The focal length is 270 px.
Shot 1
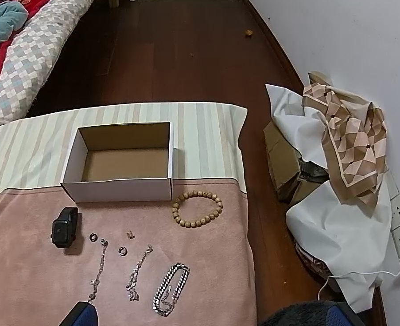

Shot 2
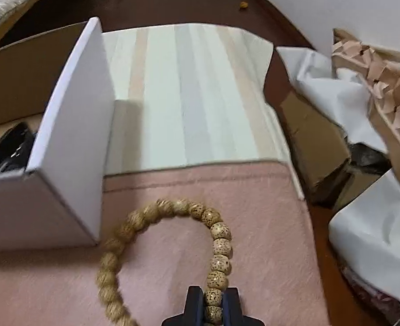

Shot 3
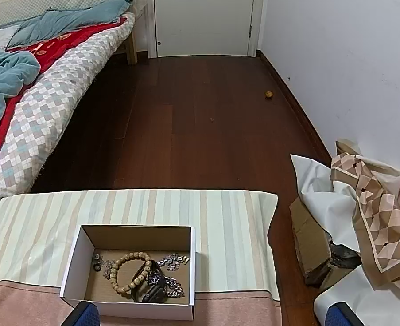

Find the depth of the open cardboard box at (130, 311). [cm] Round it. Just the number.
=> 31
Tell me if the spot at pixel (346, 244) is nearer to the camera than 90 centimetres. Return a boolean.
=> True
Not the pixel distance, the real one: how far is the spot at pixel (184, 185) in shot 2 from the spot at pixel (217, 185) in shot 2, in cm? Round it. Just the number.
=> 2
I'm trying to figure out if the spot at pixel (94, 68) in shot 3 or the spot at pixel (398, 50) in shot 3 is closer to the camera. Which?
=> spot at pixel (398, 50) in shot 3
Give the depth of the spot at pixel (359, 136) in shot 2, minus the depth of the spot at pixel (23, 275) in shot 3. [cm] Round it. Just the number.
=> 15
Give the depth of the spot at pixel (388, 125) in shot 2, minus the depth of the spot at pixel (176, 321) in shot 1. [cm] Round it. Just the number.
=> 17
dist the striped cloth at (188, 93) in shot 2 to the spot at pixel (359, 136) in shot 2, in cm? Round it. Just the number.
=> 48
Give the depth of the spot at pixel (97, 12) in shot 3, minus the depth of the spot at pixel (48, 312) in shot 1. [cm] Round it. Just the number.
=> 123
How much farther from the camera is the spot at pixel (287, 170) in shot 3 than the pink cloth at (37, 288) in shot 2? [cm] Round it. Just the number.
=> 112
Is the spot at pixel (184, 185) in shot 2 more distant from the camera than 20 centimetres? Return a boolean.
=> False
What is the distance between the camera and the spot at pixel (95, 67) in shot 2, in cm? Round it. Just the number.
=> 15
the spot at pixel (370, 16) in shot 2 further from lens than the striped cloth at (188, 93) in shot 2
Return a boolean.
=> True
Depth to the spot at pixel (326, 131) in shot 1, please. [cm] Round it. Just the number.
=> 89
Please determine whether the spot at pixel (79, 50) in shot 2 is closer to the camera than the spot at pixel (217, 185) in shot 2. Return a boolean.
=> True
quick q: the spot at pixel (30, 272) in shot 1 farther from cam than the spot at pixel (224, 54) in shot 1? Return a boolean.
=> False
